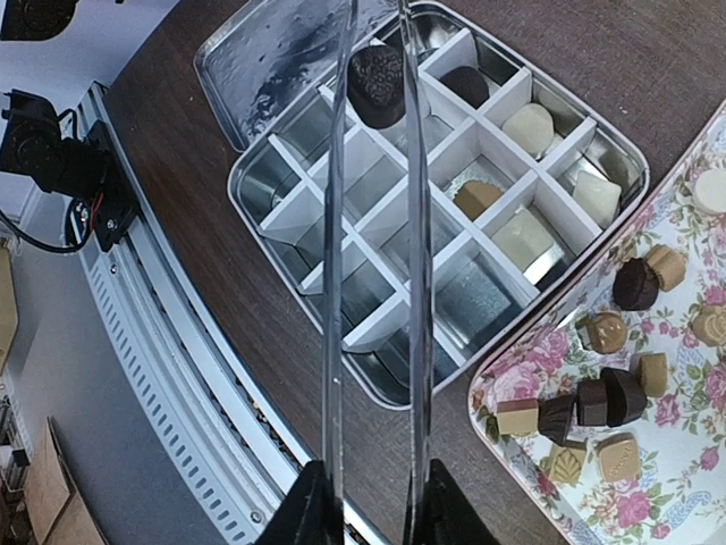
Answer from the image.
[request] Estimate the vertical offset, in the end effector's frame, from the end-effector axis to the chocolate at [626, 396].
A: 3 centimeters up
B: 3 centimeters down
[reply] B: 3 centimeters down
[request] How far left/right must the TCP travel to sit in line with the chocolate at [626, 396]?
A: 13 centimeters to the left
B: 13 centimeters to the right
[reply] B: 13 centimeters to the right
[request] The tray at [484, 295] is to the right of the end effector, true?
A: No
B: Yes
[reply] B: Yes
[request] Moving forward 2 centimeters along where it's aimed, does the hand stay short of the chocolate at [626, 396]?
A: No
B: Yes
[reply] B: Yes
